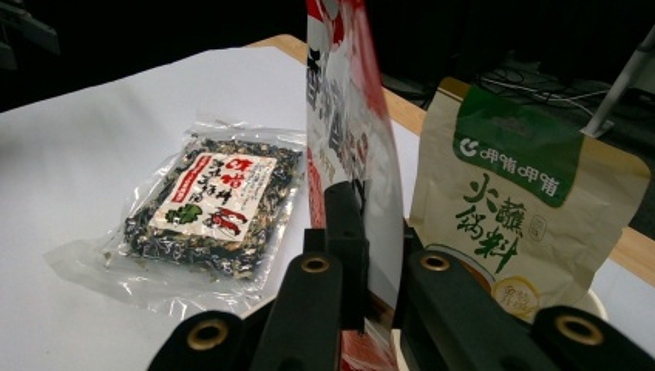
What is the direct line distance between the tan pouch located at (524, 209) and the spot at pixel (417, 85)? About 1696 mm.
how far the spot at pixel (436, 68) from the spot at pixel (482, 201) About 1558 mm.
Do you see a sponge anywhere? Nope.
